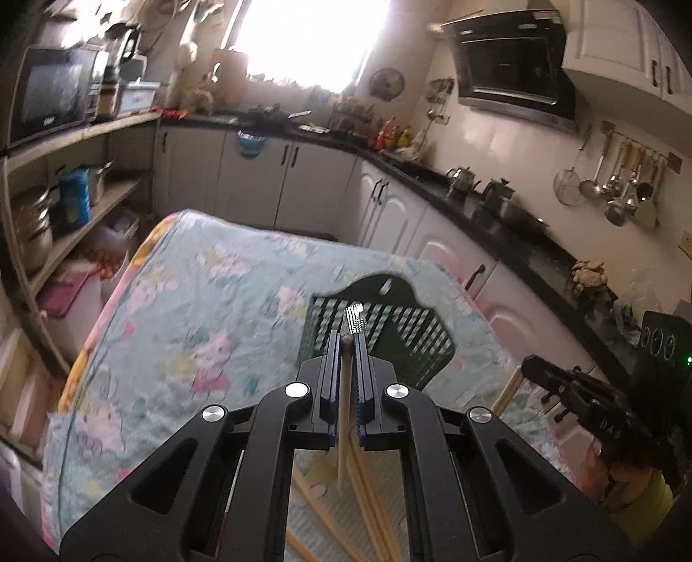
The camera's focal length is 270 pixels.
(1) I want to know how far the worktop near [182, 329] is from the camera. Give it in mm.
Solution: I'd estimate 332 mm.
